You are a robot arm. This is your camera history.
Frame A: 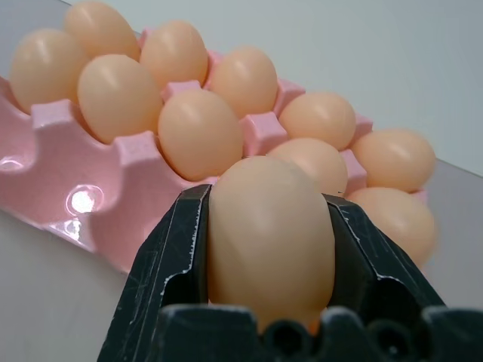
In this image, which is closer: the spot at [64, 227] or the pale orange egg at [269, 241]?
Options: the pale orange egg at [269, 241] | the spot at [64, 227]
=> the pale orange egg at [269, 241]
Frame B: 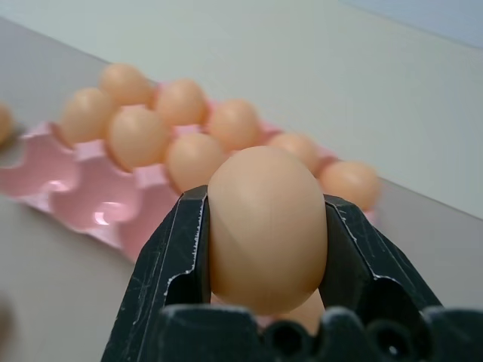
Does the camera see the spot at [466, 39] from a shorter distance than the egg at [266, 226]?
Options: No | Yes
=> No
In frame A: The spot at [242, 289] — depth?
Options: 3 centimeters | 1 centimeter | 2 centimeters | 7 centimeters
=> 7 centimeters
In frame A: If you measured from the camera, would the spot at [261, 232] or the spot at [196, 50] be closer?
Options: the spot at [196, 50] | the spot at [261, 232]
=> the spot at [261, 232]
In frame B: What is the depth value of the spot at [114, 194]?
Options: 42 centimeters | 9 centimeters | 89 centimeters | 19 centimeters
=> 19 centimeters
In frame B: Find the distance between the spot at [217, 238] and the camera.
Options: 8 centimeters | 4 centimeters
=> 8 centimeters
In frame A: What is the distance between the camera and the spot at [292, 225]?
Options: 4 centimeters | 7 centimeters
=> 7 centimeters
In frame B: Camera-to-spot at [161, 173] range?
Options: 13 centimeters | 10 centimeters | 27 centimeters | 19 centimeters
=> 19 centimeters
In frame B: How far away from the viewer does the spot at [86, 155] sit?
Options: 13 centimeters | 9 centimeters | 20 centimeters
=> 20 centimeters
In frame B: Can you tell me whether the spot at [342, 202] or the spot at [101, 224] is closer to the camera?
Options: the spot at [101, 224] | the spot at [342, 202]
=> the spot at [342, 202]
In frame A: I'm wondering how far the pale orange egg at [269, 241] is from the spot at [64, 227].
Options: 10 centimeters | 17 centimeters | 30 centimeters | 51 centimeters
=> 10 centimeters
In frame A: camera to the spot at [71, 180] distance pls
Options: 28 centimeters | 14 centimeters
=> 14 centimeters
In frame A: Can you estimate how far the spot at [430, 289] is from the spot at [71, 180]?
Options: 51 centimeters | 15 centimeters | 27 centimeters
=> 15 centimeters
